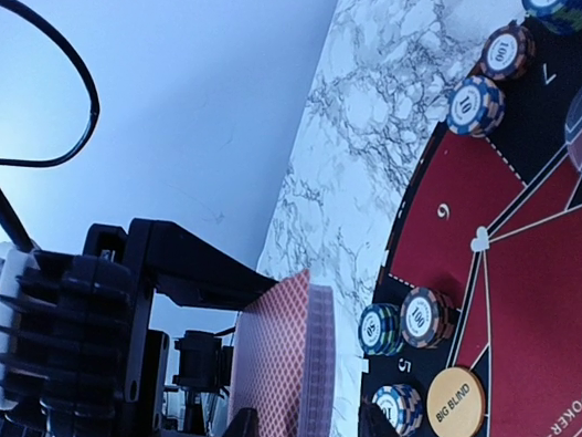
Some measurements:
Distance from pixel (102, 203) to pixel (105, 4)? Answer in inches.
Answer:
Around 13.3in, point to point.
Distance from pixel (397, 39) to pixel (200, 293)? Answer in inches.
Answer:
Around 12.9in, point to point.
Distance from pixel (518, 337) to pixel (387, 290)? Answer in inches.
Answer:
Around 5.4in, point to point.
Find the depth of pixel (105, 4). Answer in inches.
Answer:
Its depth is about 19.3in.
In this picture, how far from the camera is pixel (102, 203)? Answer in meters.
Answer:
Maybe 0.623m.
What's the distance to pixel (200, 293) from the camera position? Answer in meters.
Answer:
0.159m, roughly.
